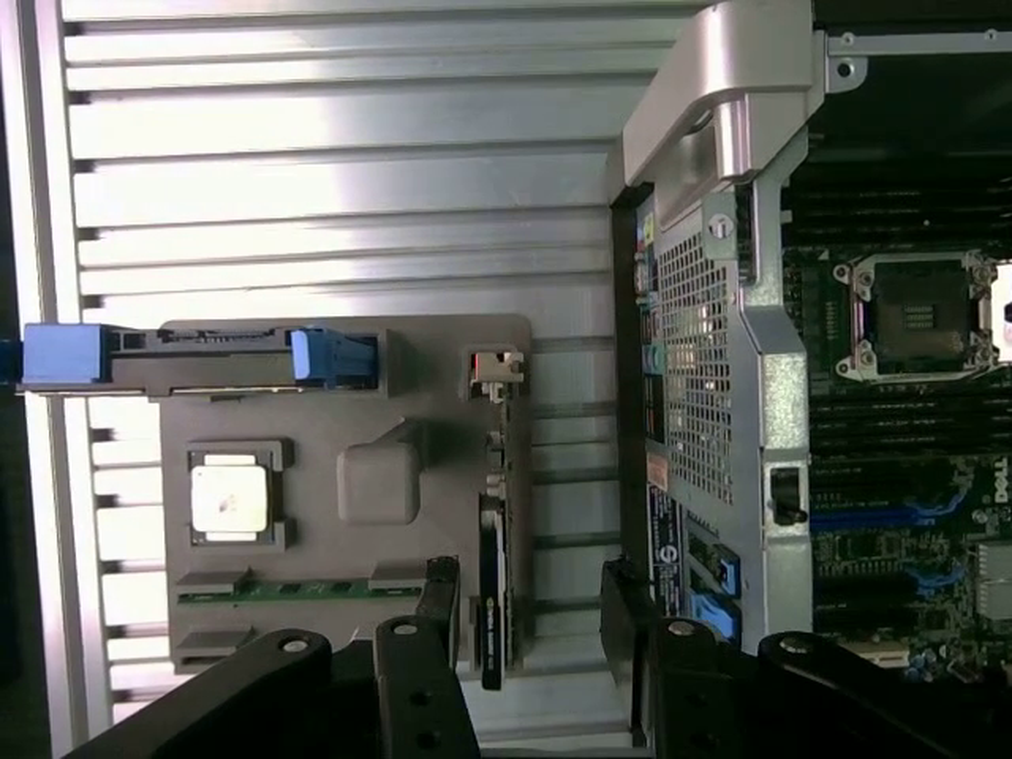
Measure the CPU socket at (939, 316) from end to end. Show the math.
True span ≈ 8.2 cm
Edge pixels: (850, 318), (989, 316)
Span in the image = sqrt((989 - 850)^2 + (318 - 316)^2) = 139 px
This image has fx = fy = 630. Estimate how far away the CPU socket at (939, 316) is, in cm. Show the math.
Depth = focal length * true span / span in the image = 630 * 8.2 / 139 = 37.2 cm
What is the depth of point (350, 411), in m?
0.369
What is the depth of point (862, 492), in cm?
36.5
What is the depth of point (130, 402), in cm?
37.2
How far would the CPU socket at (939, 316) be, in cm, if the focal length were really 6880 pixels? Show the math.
Depth = focal length * true span / span in the image = 6880 * 8.2 / 139 = 405.9 cm
